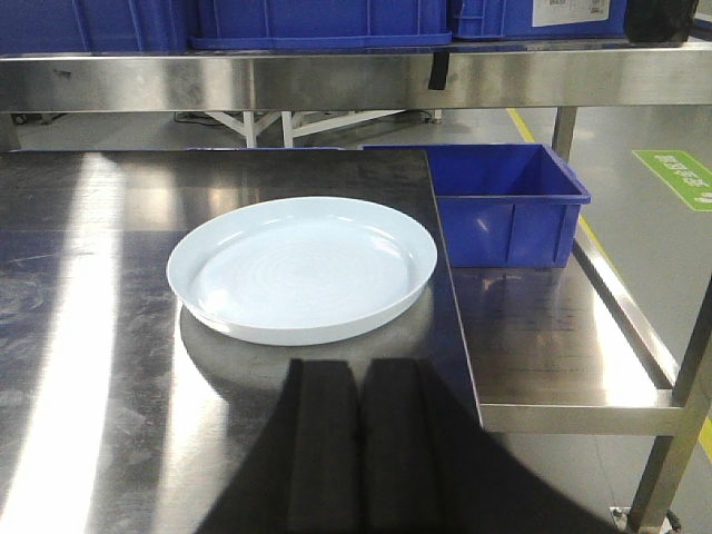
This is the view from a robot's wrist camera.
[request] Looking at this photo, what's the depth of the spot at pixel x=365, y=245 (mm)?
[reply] Approx. 423 millimetres
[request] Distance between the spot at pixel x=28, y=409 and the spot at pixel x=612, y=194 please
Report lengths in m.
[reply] Approx. 2.154 metres
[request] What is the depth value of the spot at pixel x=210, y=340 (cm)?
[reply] Approx. 33.0 centimetres
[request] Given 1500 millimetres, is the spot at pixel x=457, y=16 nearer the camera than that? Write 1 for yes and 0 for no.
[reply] 1
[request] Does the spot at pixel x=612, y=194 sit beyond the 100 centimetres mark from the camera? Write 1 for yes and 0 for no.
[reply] 1
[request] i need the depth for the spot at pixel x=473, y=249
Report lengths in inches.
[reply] Approx. 46.3 inches
